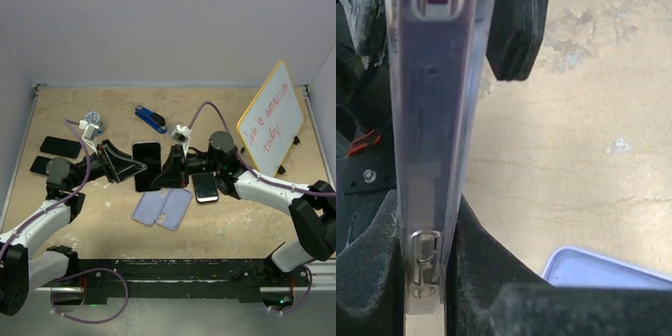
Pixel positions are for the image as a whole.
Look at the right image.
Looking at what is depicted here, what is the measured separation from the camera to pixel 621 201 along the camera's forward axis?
1.180 feet

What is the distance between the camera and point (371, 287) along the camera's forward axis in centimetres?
7.3

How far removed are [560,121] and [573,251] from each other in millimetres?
119

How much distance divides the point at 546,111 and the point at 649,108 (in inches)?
3.34

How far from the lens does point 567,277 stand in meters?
0.34

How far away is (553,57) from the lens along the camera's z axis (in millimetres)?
460

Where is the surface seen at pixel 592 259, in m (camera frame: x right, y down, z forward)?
(0.059, 0.063, 0.342)

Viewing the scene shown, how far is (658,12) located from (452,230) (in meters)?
0.41

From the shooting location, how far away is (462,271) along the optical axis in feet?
0.27

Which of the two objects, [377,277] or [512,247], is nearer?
[377,277]

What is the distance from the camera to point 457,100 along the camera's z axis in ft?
0.22

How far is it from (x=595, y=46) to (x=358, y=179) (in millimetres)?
260

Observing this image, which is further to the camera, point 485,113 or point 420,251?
point 485,113

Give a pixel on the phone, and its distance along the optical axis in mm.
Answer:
(437, 76), 62 mm

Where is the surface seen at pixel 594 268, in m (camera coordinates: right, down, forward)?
(0.059, 0.069, 0.339)

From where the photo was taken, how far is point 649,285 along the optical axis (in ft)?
1.05

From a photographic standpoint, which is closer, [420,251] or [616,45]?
[420,251]

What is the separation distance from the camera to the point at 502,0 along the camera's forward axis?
104mm
